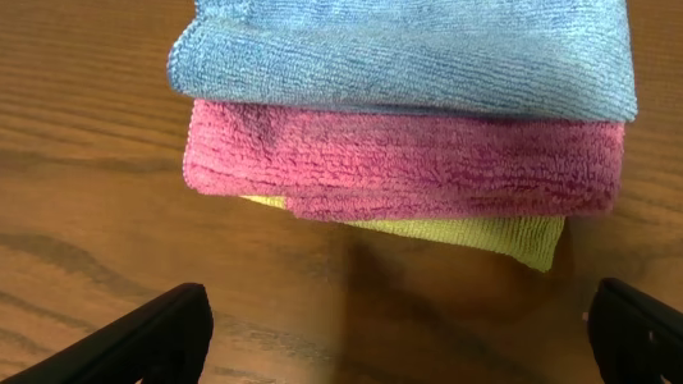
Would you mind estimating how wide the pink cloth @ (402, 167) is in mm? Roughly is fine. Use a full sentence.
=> Width-wise, the pink cloth @ (402, 167) comes in at 38 millimetres.
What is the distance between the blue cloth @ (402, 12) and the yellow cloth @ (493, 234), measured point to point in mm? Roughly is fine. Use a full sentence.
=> Going straight from the blue cloth @ (402, 12) to the yellow cloth @ (493, 234) covers 92 millimetres.
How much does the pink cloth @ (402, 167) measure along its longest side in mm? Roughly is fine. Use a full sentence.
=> Measured along its longest side, the pink cloth @ (402, 167) is about 148 millimetres.
